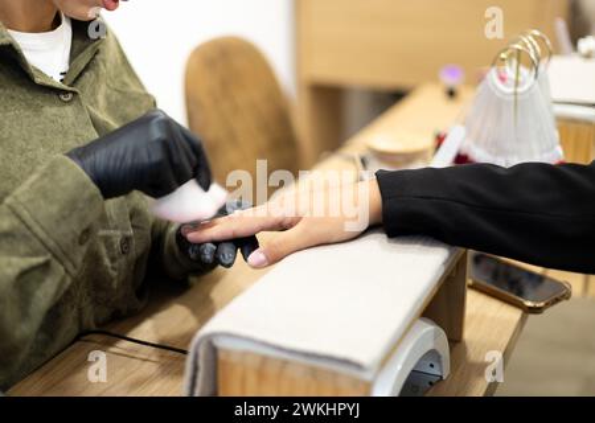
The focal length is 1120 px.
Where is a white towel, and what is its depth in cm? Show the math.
Location: (328, 308)
Endpoints: (188, 361), (455, 255)
Apparent span = √((455 − 188)² + (361 − 255)²) = 287 px
Real span ≈ 25.8 cm
Depth = focal length × real span / apparent span = 1120 × 25.8 / 287 = 100.7 cm
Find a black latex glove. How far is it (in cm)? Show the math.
Location: (144, 157)
Endpoints: (68, 156), (205, 155)
Apparent span = √((205 − 68)² + (156 − 155)²) = 137 px
Real span ≈ 13.5 cm
Depth = focal length × real span / apparent span = 1120 × 13.5 / 137 = 110.4 cm
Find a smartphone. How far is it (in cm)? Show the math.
Location: (516, 284)
Endpoints: (470, 267), (567, 299)
Apparent span = √((567 − 470)² + (299 − 267)²) = 102 px
Real span ≈ 12.3 cm
Depth = focal length × real span / apparent span = 1120 × 12.3 / 102 = 135.1 cm
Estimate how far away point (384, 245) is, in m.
1.118
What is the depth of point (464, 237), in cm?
112.0
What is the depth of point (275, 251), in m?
1.151
